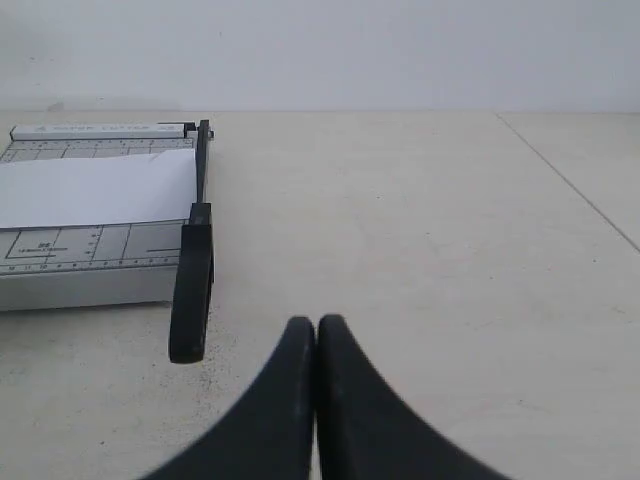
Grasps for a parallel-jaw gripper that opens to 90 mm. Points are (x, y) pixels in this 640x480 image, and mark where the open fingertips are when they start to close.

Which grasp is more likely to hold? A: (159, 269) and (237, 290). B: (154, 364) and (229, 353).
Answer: A

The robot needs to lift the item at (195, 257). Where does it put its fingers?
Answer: [[165, 295], [230, 291]]

